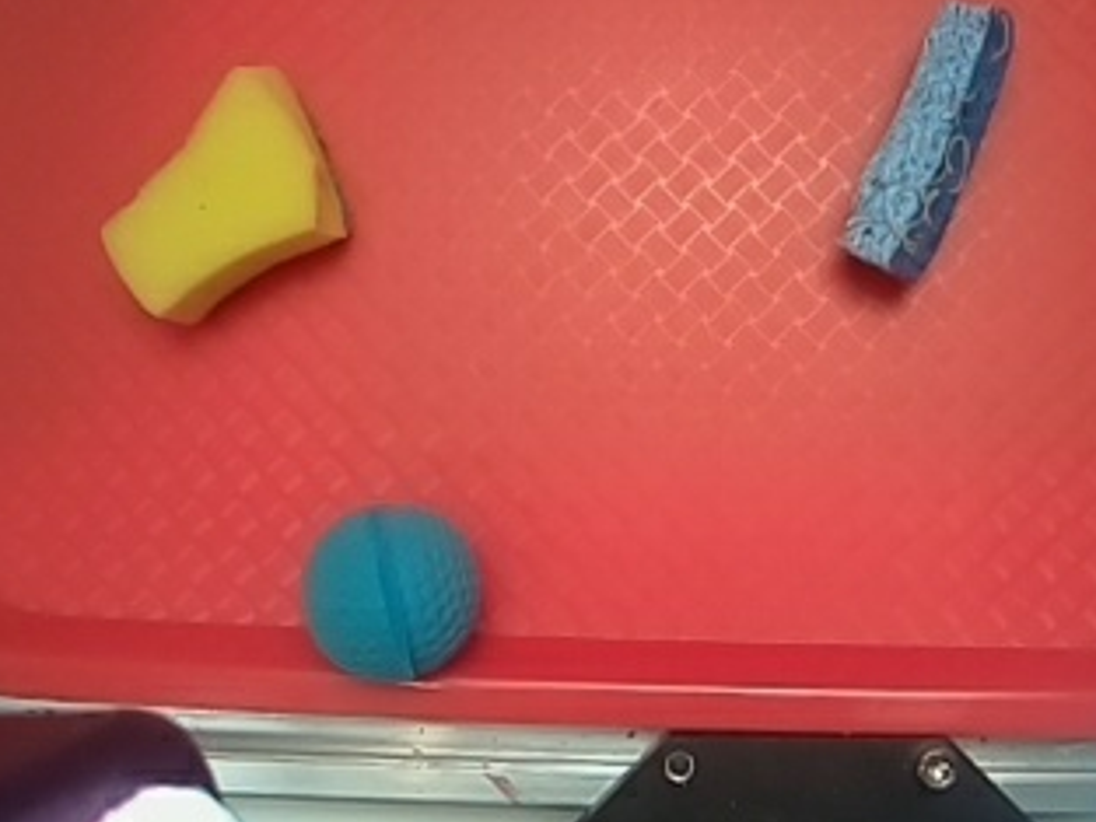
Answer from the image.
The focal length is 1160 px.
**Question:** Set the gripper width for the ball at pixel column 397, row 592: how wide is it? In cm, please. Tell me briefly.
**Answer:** 3.9 centimeters, roughly.

